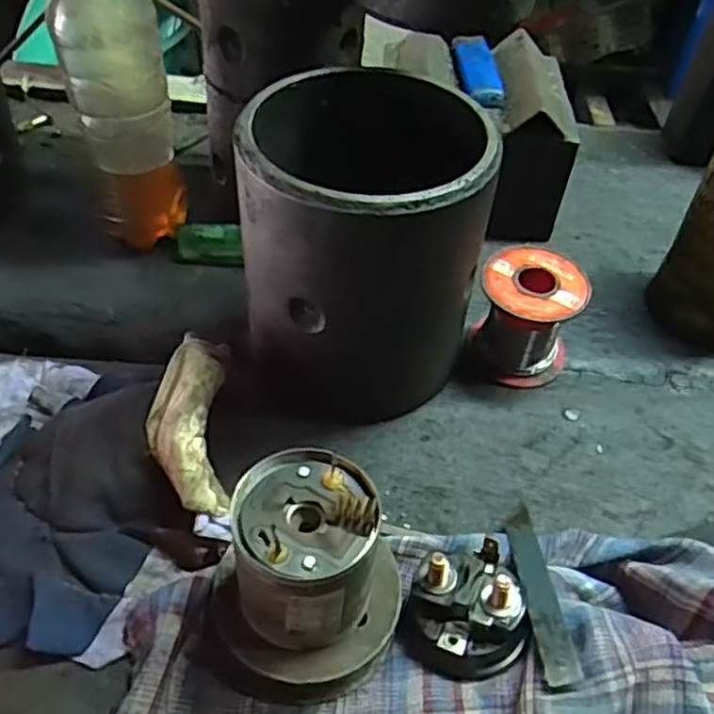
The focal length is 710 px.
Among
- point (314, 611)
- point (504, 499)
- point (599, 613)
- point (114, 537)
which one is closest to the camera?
point (314, 611)

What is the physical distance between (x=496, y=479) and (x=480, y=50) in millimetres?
291

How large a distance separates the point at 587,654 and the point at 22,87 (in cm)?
54.7

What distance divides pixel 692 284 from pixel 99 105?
1.106 feet

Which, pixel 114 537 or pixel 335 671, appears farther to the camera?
pixel 114 537

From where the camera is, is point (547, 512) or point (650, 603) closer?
point (650, 603)

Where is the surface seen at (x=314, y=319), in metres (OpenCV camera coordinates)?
(-0.019, -0.016, 0.315)

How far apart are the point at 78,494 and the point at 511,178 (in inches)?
11.97

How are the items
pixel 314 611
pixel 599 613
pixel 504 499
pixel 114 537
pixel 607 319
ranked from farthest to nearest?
1. pixel 607 319
2. pixel 504 499
3. pixel 114 537
4. pixel 599 613
5. pixel 314 611

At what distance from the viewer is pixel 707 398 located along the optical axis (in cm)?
38.4

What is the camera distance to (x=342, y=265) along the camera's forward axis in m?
0.290

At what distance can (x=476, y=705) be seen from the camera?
0.857ft

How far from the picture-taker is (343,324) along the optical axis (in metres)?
0.313

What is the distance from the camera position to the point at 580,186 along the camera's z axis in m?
0.527

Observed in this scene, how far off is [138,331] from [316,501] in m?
0.210

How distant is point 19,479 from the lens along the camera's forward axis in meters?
0.319

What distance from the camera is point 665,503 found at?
13.16 inches

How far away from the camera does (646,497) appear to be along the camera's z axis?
1.104 feet

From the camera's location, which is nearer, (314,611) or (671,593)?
(314,611)

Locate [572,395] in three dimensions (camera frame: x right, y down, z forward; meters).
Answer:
(0.114, 0.020, 0.379)

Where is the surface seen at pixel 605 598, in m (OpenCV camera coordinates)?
(0.101, 0.098, 0.291)

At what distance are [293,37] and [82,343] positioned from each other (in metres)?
0.206

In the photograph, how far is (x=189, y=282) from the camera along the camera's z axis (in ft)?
1.413
